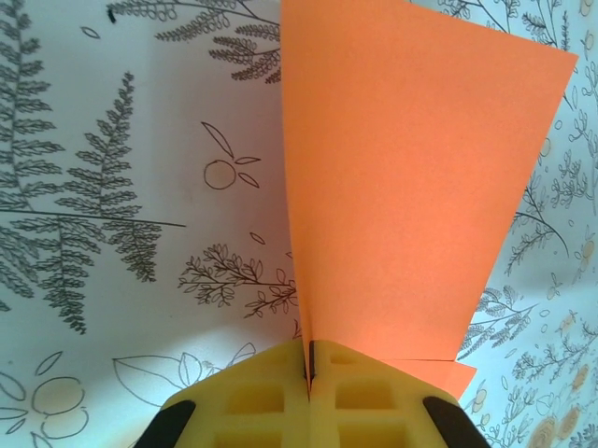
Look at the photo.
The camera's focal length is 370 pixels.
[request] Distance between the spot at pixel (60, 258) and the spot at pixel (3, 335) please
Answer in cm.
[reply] Approximately 2.0cm
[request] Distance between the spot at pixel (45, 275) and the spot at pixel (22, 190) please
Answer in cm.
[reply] Approximately 1.9cm
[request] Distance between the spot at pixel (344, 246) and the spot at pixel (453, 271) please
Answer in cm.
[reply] Approximately 4.0cm
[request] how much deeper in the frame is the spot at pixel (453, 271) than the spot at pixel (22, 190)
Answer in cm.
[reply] Approximately 4.5cm
